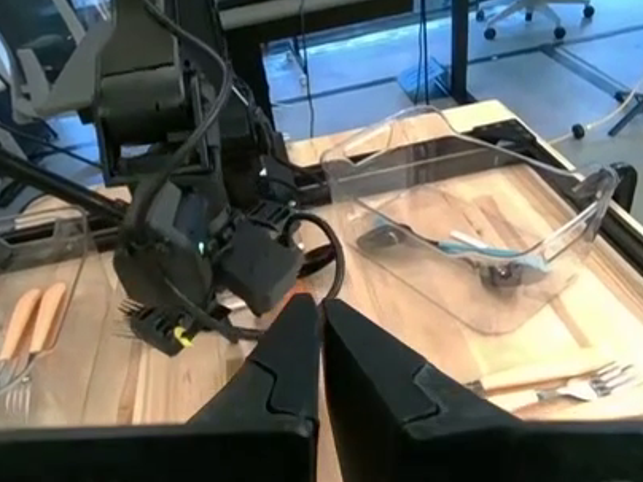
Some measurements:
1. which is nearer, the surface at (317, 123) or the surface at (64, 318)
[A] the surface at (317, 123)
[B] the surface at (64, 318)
[B] the surface at (64, 318)
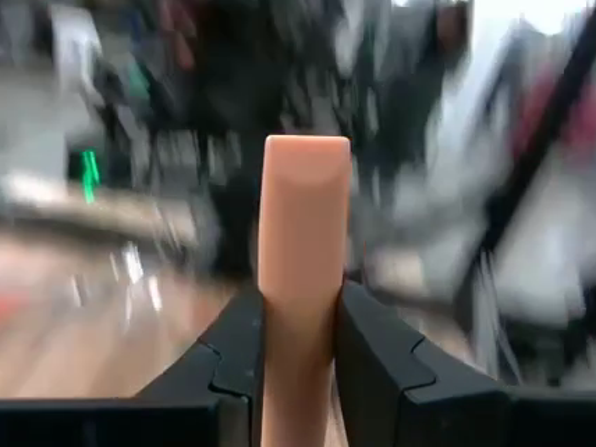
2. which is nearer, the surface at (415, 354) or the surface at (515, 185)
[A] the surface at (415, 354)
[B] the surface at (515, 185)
[A] the surface at (415, 354)
